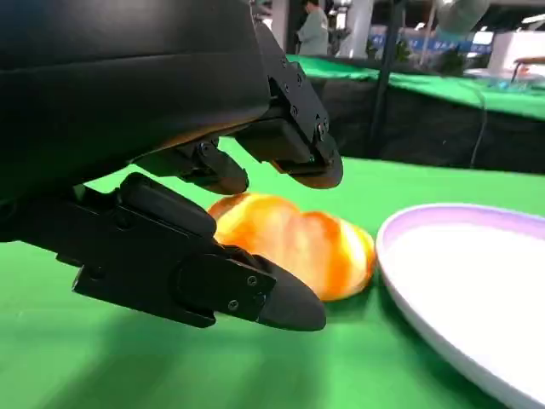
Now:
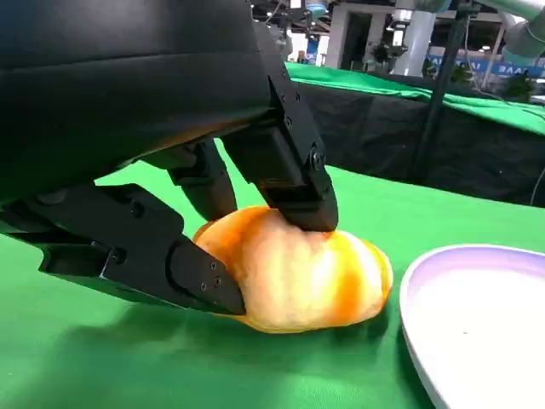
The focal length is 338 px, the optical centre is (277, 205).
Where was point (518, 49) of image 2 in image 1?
[449, 27]
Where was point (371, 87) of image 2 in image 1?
[322, 71]
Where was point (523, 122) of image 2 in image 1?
[459, 96]
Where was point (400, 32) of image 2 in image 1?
[343, 15]
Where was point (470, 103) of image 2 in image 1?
[412, 81]
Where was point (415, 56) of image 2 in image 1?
[358, 37]
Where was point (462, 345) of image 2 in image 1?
[429, 282]
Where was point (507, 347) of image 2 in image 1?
[462, 279]
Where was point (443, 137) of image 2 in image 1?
[392, 114]
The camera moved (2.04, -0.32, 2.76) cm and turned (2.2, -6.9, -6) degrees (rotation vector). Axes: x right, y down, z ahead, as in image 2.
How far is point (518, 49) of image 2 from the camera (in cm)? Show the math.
In image 1: (449, 27)
Lens distortion: small
Without the rotation = (449, 27) rotated by (-2.2, 6.9, 6) degrees = (518, 53)
Parallax in y = 53 - 49 = 4 px, too small to triangulate
Depth ≈ 124.8 cm
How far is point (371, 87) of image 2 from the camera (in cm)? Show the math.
In image 1: (322, 71)
Lens distortion: small
Without the rotation = (322, 71) rotated by (-2.2, 6.9, 6) degrees = (377, 90)
Parallax in x = 377 - 371 = 6 px, too small to triangulate
Depth ≈ 80.6 cm
